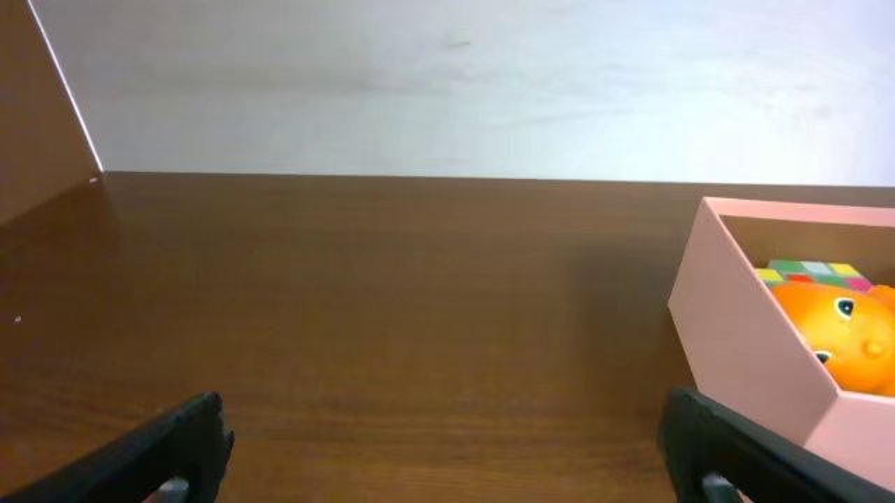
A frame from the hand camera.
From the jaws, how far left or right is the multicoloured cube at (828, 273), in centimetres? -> 27.5 cm right or so.
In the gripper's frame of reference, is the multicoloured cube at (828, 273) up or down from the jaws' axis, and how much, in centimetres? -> Move 8.4 cm down.
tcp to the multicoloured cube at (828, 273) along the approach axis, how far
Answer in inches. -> Still 8.5 in.
